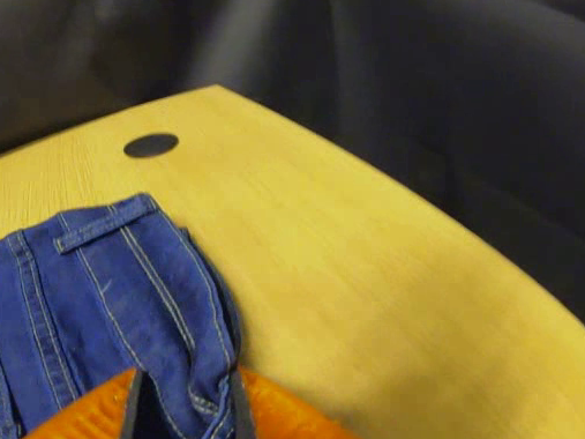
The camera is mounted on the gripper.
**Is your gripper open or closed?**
Your gripper looks closed on part of the blue fabric.

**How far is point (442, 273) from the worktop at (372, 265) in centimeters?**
roughly 4.6 centimeters

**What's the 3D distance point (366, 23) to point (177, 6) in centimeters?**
I'd say 32.3 centimeters.

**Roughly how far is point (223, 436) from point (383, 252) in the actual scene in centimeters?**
It's about 15.4 centimeters.

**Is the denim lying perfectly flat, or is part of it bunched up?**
Part of the denim is bunched up near your gripper.

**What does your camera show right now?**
A piece of blue denim with pale stitching lies on a light wooden table with a dark round spot, with orange and dark gripper parts at the bottom and dark material behind the table.

